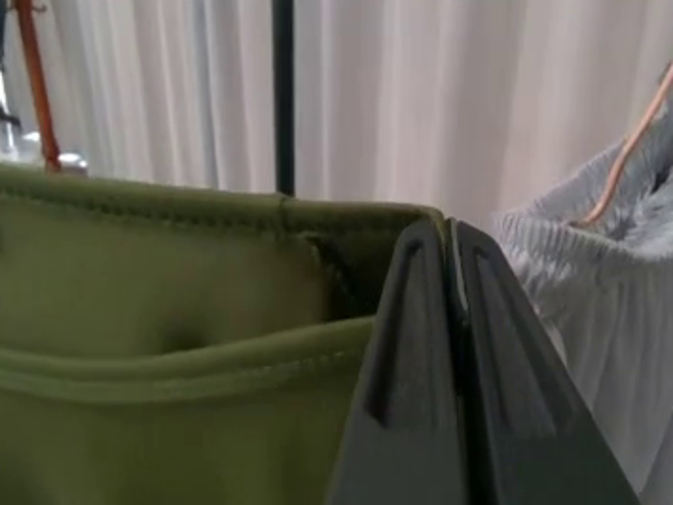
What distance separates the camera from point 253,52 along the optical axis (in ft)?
5.906

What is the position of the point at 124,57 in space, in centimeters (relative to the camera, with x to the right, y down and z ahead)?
(-78.0, -71.8, 235.1)

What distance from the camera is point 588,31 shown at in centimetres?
105.0

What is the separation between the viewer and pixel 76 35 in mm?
2586

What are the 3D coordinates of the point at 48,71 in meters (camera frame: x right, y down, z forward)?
(-1.315, -0.831, 2.944)

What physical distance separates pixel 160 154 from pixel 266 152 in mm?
672

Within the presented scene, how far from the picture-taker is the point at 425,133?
4.624ft

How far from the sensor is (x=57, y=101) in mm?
2974

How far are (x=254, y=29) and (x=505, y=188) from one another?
897 mm

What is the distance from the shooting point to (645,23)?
974mm

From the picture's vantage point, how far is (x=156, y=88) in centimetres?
225.2

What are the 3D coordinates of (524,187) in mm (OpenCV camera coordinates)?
(388, -137, 1255)

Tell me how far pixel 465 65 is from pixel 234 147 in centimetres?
96.2

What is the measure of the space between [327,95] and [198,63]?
1.913 ft

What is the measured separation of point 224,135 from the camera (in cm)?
201.7

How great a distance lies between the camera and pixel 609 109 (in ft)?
3.480
